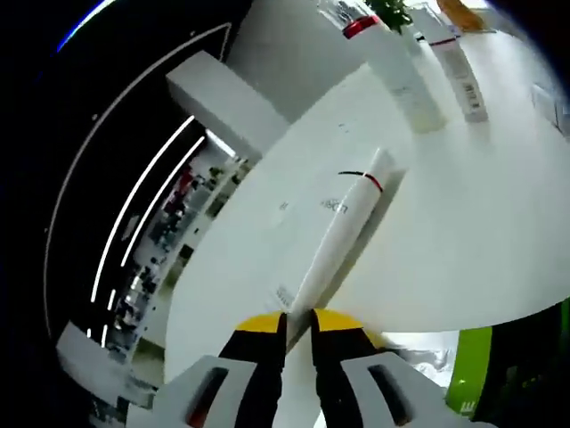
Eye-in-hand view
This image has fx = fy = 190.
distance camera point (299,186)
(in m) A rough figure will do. 0.28 meters
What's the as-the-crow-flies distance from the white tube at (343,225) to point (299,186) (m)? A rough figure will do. 0.17 meters
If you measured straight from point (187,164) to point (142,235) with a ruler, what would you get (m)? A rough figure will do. 2.12 meters
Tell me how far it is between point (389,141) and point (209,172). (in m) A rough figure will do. 4.88 meters
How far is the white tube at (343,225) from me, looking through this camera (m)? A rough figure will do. 0.13 meters
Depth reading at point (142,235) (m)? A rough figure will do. 3.53 meters
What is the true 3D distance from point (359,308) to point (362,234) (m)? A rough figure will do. 0.06 meters
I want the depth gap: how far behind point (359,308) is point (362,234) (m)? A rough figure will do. 0.03 meters
